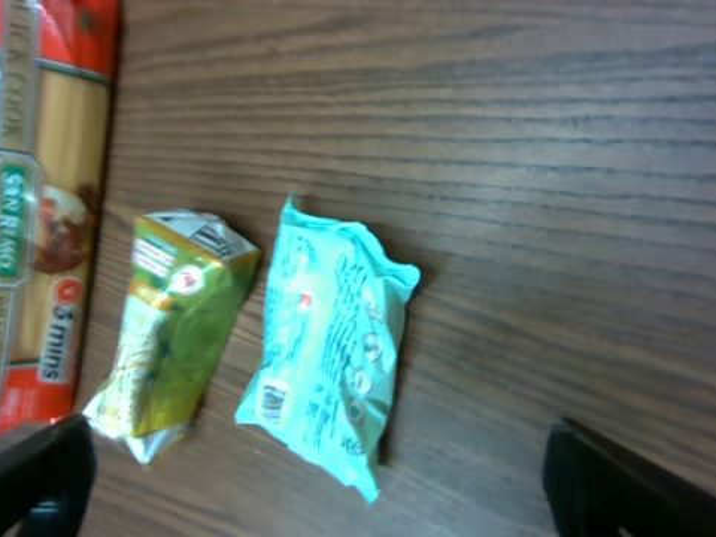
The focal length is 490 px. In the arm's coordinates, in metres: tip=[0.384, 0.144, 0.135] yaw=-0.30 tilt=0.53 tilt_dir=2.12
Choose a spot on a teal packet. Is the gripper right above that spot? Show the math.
Teal packet: at (318, 394)
Going straight down, the gripper lands at: (443, 317)
Offset right in the image ~ -0.052 m
Offset up in the image ~ -0.037 m
Image right, in the arm's axes = (cos(yaw), sin(yaw)) = (cos(-0.30), sin(-0.30)) = (0.955, -0.296)
Image up, in the arm's axes = (-sin(yaw), cos(yaw)) = (0.296, 0.955)
Move = offset right * image right + offset up * image up = -0.052 * (0.955, -0.296) + (-0.037) * (0.296, 0.955) = (-0.061, -0.020) m
New position = tip + move = (0.384, 0.144) + (-0.061, -0.020) = (0.323, 0.124) m
Length of the move = sqrt((-0.061)**2 + (-0.020)**2) = 0.064 m
Lined up (within 0.02 m)? 0.064 >= 0.02, so no
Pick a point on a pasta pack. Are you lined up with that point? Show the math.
Pasta pack: at (24, 87)
Going straight down, the gripper lands at: (443, 317)
Offset right in the image ~ -0.221 m
Offset up in the image ~ 0.118 m
Image right, in the arm's axes = (cos(yaw), sin(yaw)) = (cos(-0.30), sin(-0.30)) = (0.955, -0.296)
Image up, in the arm's axes = (-sin(yaw), cos(yaw)) = (0.296, 0.955)
Move = offset right * image right + offset up * image up = -0.221 * (0.955, -0.296) + 0.118 * (0.296, 0.955) = (-0.176, 0.178) m
New position = tip + move = (0.384, 0.144) + (-0.176, 0.178) = (0.208, 0.322) m
Length of the move = sqrt((-0.176)**2 + 0.178**2) = 0.250 m
Lined up (within 0.02 m)? 0.250 >= 0.02, so no
